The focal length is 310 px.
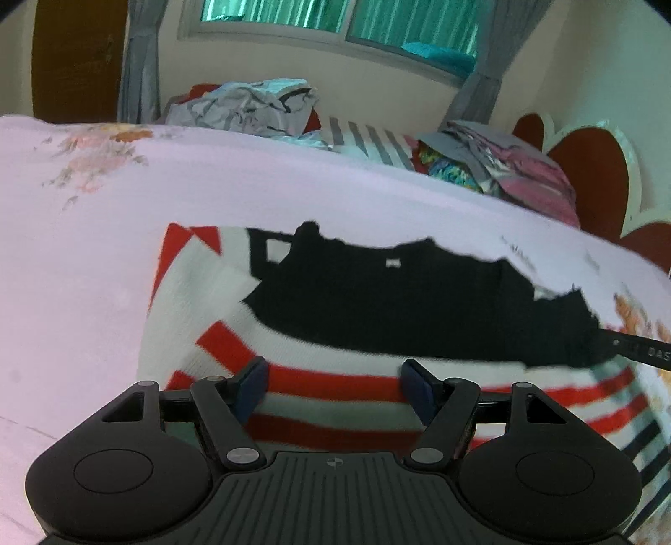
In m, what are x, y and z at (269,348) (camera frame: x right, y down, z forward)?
(-0.037, 0.032, 0.168)

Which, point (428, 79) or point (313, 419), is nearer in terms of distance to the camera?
point (313, 419)

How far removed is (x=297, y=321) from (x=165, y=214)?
0.156 meters

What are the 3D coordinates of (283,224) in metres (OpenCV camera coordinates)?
(-0.045, -0.056, 0.259)

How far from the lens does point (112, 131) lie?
313 millimetres

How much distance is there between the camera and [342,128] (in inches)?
55.11

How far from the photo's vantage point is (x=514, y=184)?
0.830 m

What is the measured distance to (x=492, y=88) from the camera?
136.1 centimetres

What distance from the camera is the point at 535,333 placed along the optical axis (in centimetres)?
24.2

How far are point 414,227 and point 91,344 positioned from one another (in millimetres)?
296

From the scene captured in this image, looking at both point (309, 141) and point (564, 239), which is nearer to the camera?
point (564, 239)

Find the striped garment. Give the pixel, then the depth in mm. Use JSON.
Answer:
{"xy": [319, 377], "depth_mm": 164}

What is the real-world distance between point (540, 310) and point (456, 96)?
1.727 metres

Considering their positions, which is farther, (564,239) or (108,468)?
(564,239)

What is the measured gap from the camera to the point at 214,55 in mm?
1207

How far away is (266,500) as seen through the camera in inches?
1.86

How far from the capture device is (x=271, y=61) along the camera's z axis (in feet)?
4.207

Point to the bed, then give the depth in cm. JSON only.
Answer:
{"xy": [84, 268], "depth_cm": 17.4}

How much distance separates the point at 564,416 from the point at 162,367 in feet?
0.554
